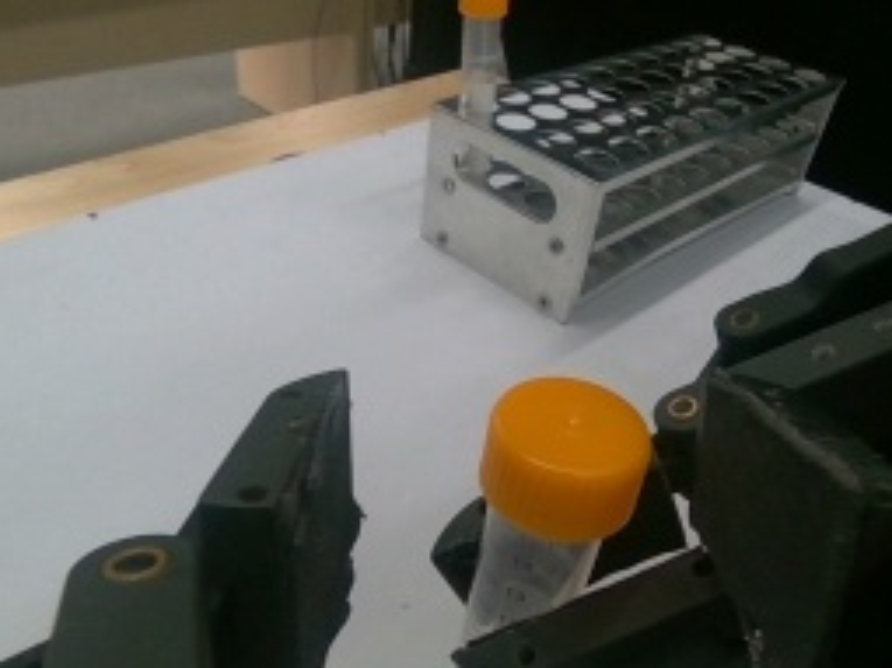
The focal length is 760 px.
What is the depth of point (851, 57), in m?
0.948
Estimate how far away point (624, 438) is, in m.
0.097
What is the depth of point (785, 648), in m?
0.073
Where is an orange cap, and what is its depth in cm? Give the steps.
Pixel: (568, 449)
Edge pixels: (545, 538), (584, 382)
Apparent size = sqrt((584 - 545)^2 + (538 - 382)^2) = 161 px
Physical size ≈ 2.2 cm
Depth = focal length * physical size / apparent size = 760 * 2.2 / 161 = 10.4 cm
